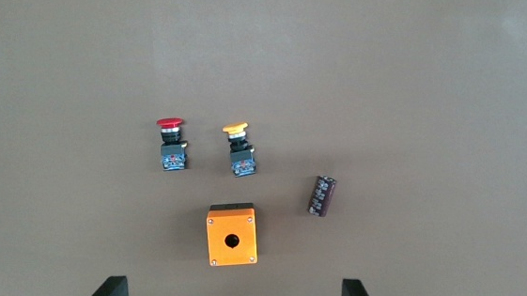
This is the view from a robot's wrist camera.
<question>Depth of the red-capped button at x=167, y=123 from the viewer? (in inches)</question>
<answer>21.4 in</answer>
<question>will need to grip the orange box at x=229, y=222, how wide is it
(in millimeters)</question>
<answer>70 mm</answer>
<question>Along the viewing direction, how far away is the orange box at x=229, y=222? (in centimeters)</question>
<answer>54.1 cm</answer>
